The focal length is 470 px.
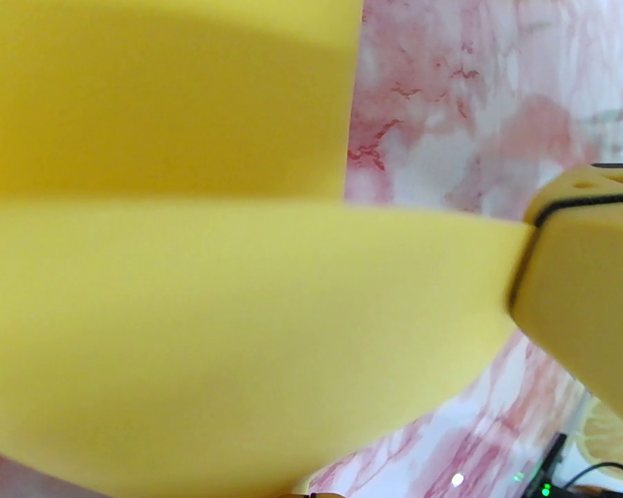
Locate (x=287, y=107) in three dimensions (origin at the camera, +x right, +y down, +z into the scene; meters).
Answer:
(-0.004, -0.021, 0.068)

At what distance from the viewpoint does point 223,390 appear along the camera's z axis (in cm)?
6.5

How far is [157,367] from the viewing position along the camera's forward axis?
0.185 ft

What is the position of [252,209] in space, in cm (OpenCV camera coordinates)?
(-0.8, -0.6, 6.5)

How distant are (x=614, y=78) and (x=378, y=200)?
326 mm

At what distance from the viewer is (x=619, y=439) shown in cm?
56.1

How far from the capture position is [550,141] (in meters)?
0.167

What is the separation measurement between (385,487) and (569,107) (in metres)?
0.179

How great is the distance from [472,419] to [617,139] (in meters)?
0.300

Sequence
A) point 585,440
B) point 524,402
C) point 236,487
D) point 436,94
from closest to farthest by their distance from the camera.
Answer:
point 236,487 → point 436,94 → point 524,402 → point 585,440

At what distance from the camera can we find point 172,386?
59 millimetres

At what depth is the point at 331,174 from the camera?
0.255 feet

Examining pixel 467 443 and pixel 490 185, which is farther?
pixel 467 443

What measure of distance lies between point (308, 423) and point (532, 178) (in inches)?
4.91

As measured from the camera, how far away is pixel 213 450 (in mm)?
68

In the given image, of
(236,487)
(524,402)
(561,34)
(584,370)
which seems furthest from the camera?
(524,402)

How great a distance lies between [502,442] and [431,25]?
0.676 ft

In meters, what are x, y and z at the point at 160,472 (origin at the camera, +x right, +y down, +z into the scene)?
(-0.023, 0.034, 0.062)

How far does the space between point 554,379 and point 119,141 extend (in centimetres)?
31.8

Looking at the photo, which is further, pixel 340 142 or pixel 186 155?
pixel 340 142

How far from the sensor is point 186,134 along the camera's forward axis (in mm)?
56

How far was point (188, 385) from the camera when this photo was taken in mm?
61

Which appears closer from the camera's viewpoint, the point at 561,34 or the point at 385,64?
the point at 385,64
